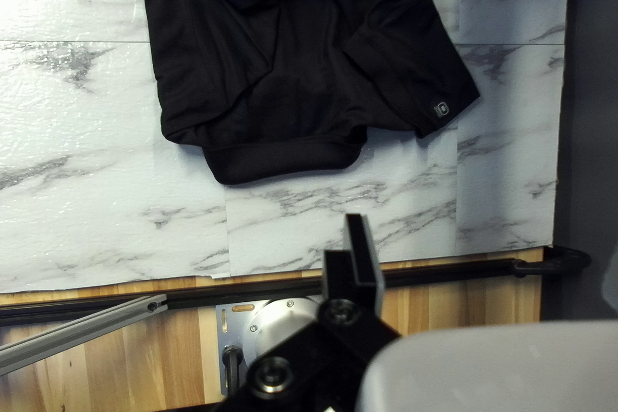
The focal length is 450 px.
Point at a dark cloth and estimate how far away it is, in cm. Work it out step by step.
Position in the image: (293, 67)
Edge pixels: (157, 87), (475, 87)
Apparent span = 475 − 157 = 318 px
Physical span ≈ 38.4 cm
Distance = focal length × physical span ÷ apparent span = 450 × 38.4 ÷ 318 = 54.3 cm
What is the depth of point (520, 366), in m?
0.070
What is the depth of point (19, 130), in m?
0.485
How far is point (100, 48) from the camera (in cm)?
48.9
